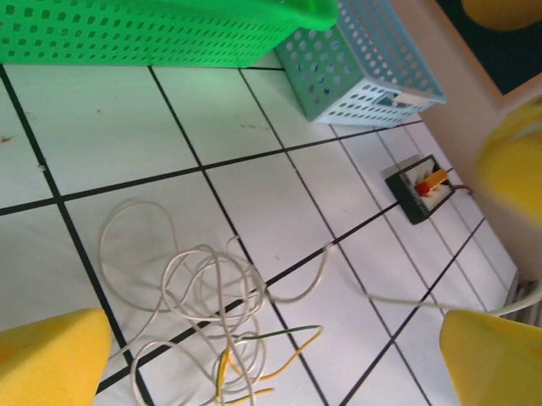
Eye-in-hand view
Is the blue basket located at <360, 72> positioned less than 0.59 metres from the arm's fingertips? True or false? true
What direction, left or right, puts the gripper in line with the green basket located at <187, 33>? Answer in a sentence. Compared with the jaws, the green basket located at <187, 33> is off to the left.
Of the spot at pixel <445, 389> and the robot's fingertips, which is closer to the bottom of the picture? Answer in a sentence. The spot at pixel <445, 389> is closer to the bottom edge than the robot's fingertips.
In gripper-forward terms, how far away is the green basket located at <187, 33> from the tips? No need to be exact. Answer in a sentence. The green basket located at <187, 33> lies ahead of the gripper tips, along the gripper axis, by 19 centimetres.
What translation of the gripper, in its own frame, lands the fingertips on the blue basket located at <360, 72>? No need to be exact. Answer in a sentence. Move the gripper 8 centimetres right, 4 centimetres up and 27 centimetres forward.
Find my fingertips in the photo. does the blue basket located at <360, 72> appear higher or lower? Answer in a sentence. The blue basket located at <360, 72> is higher in the photo.
